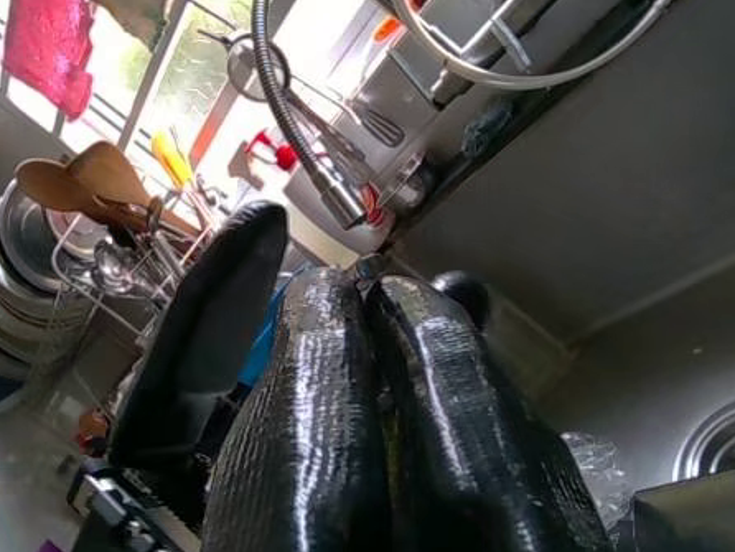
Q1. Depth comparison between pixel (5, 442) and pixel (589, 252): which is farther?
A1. Pixel (5, 442) is further away.

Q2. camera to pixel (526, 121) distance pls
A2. It's roughly 23.0 inches from the lens.

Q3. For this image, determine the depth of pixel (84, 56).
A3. I'd estimate 31.7 inches.

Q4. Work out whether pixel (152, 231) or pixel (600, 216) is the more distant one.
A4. Looks like pixel (152, 231).

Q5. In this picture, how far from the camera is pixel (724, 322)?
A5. Roughly 22.6 inches.

